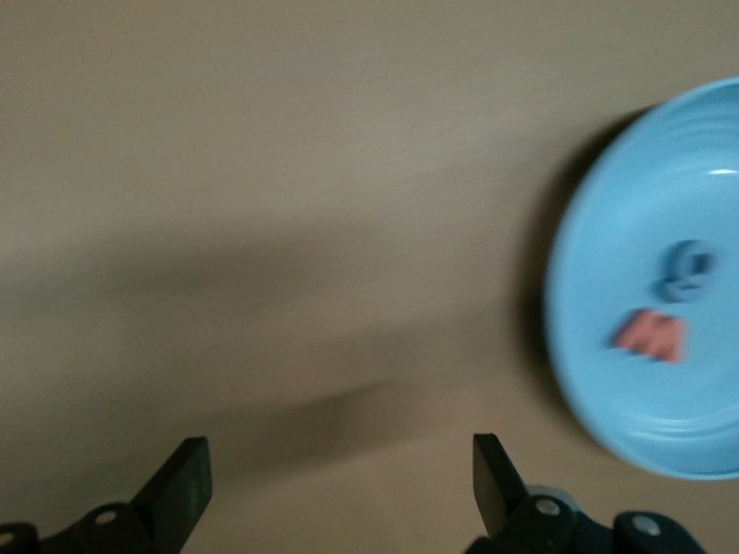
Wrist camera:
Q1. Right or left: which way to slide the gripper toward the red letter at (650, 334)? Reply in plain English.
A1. Confirmed: right.

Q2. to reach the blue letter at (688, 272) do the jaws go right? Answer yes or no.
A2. Yes

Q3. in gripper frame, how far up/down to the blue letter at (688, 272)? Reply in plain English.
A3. Shift 55 millimetres up.

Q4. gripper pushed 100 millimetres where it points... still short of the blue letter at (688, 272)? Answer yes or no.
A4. No

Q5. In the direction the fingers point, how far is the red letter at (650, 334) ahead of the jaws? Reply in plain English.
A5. I'd say 66 millimetres.

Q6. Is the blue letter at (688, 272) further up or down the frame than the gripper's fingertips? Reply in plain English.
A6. In the frame, the blue letter at (688, 272) appears further up.

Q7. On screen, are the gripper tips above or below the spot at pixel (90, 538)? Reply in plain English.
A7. In the shot, the gripper tips are above the spot at pixel (90, 538).

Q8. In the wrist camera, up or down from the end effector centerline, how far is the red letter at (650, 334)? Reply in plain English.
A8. Just 24 millimetres up.

